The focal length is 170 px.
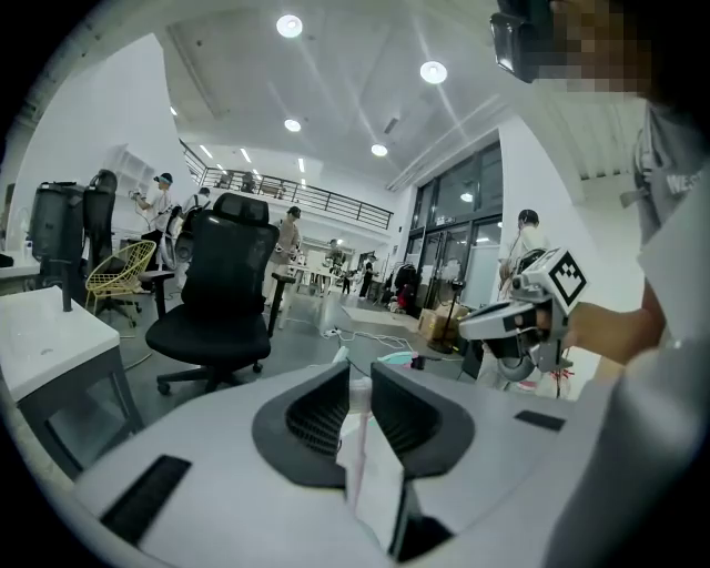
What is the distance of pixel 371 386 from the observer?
0.10 m

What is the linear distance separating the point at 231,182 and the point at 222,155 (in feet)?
6.33

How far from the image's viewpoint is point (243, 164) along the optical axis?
5164 millimetres

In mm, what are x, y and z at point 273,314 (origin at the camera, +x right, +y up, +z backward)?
(-432, -161, -808)

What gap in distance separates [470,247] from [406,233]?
2.61m

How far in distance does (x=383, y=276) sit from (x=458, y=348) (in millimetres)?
3655

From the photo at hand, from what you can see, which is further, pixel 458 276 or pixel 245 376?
pixel 458 276

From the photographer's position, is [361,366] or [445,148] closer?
[361,366]

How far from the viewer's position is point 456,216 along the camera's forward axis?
3.46 metres

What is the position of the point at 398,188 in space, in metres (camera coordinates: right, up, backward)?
(1.617, 3.692, -5.845)

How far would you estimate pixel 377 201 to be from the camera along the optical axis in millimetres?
6105

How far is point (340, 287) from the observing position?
236.60 inches

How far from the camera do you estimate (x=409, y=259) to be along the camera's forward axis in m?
5.24

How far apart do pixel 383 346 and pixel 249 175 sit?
6.93m

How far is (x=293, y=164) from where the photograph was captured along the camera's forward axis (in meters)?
5.42

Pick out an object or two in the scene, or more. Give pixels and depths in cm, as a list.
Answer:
- pale pinkish-white toothbrush (361, 396): 9.8 cm

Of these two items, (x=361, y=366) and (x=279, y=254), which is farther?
(x=279, y=254)

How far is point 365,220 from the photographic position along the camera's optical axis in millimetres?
6023
